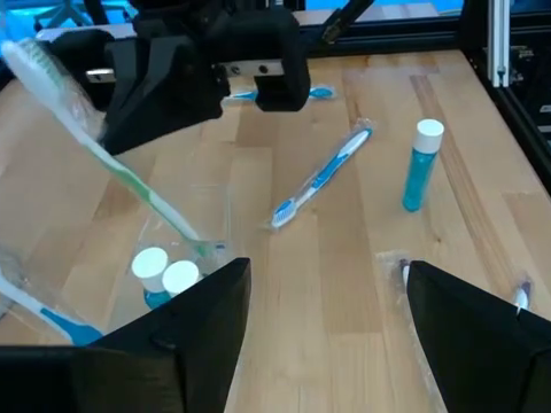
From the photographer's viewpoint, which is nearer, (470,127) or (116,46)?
(116,46)

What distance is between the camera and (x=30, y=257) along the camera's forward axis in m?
0.375

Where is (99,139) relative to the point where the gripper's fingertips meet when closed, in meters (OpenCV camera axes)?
(-0.116, -0.058, 0.107)

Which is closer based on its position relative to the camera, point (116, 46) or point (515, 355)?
point (515, 355)

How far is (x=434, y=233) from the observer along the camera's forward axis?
1.123 ft

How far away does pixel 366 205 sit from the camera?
14.68 inches

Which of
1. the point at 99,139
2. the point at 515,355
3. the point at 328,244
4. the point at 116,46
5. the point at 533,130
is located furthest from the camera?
the point at 533,130

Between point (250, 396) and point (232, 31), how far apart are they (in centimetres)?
24.7

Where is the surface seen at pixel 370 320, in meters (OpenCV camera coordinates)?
(0.077, 0.092, 0.295)

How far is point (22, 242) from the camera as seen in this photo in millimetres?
388

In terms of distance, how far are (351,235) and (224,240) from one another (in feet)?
0.402

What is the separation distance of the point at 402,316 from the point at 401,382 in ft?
0.169

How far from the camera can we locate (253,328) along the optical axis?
301 millimetres

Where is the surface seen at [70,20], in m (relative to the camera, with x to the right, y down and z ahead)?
(-1.472, -1.343, 2.741)

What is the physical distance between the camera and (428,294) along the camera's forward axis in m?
0.090

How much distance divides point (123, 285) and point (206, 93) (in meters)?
0.196

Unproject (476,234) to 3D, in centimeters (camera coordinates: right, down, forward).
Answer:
(18.8, 2.6, 33.7)

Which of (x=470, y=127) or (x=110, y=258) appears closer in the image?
(x=110, y=258)

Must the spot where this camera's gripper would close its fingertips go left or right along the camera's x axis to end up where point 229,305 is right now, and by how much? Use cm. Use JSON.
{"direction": "left", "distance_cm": 2.6}

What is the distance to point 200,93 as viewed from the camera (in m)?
0.249

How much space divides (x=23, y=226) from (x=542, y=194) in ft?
1.769

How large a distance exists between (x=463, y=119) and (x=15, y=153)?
1.864 feet

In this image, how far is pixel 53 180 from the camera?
0.448 m

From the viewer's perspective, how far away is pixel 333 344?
285 millimetres

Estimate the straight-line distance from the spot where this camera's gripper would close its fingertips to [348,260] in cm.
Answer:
23.2

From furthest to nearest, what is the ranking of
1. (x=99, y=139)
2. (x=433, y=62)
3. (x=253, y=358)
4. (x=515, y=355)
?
(x=433, y=62)
(x=253, y=358)
(x=99, y=139)
(x=515, y=355)

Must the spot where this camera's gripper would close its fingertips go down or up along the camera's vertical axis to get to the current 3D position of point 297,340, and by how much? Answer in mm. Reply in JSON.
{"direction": "down", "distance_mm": 85}
